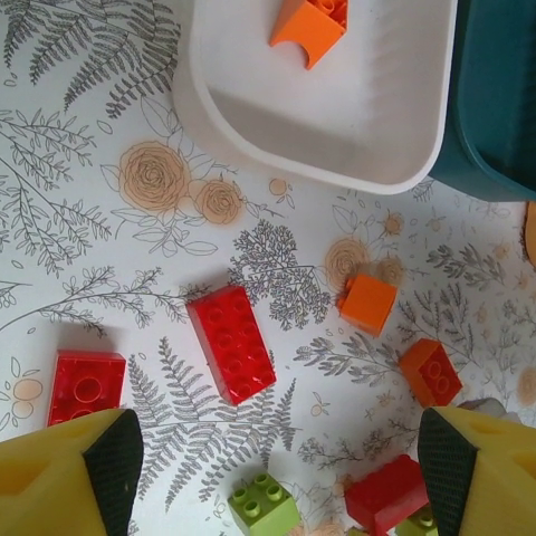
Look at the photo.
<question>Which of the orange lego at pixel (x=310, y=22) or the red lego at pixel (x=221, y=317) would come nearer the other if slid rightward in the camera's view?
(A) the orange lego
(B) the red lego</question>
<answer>B</answer>
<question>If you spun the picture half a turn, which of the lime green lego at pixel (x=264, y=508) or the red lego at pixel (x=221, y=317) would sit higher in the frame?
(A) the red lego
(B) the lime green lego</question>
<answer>B</answer>
